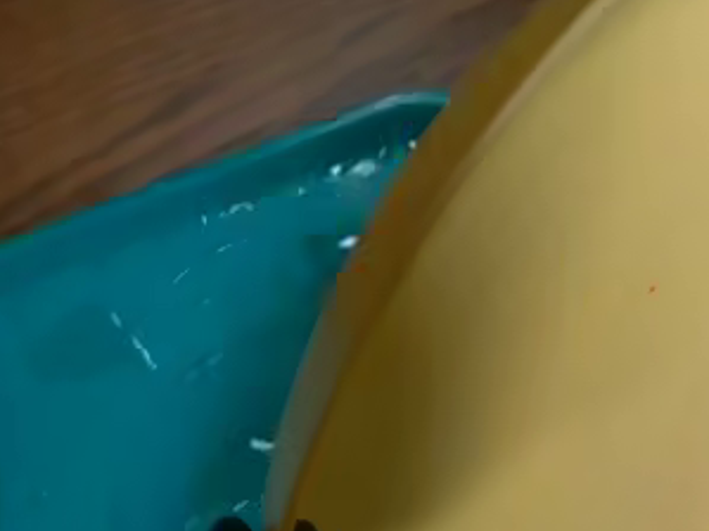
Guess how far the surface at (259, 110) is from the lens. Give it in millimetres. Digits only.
283
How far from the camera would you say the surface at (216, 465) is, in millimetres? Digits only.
280
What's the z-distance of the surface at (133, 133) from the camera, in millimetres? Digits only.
282
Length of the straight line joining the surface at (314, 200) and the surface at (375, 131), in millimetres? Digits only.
33
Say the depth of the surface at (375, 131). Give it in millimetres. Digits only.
279
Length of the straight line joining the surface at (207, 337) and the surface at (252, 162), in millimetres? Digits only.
66
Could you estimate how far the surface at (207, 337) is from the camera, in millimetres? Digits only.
280
